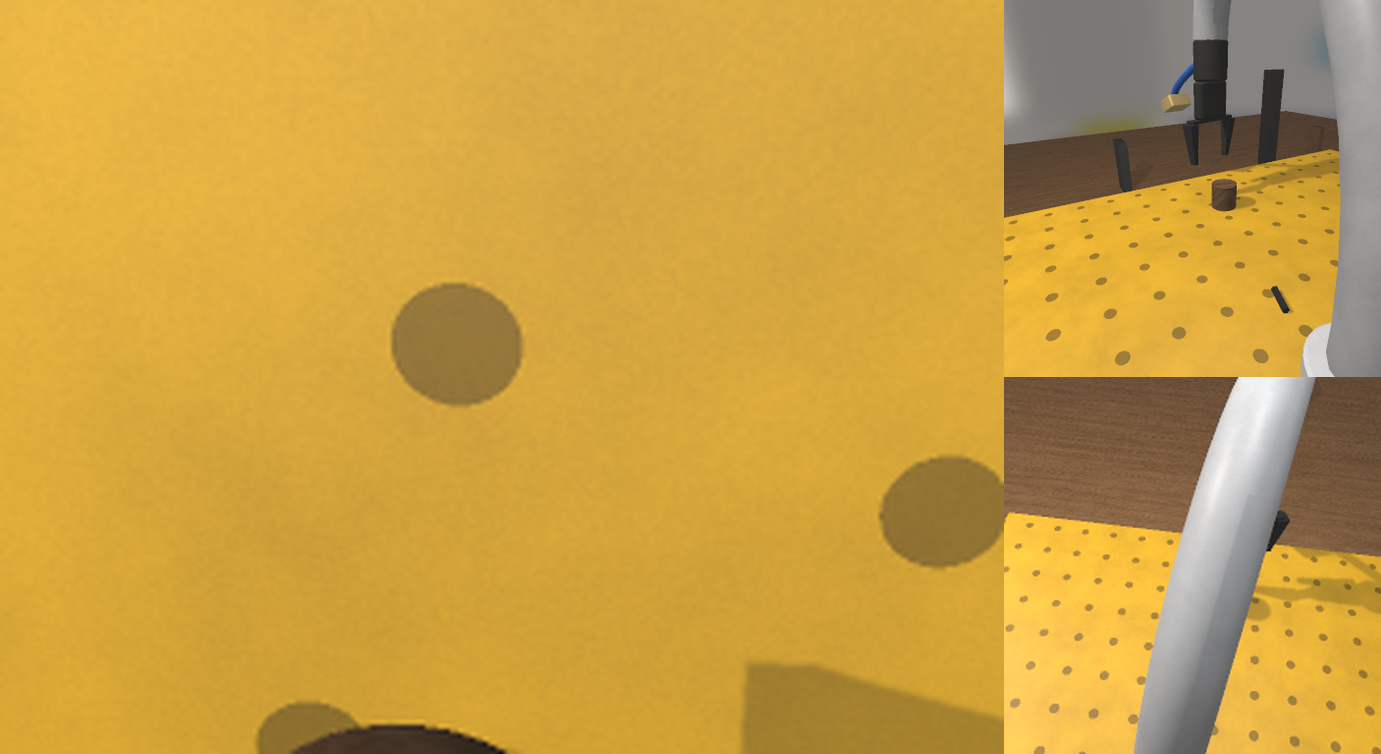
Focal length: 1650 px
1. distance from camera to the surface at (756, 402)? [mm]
169
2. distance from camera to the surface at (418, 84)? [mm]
158
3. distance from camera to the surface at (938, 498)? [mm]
172
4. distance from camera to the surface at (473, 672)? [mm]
185
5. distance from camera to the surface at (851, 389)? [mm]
167
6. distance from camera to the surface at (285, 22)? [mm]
157
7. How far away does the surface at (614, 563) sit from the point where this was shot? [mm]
178
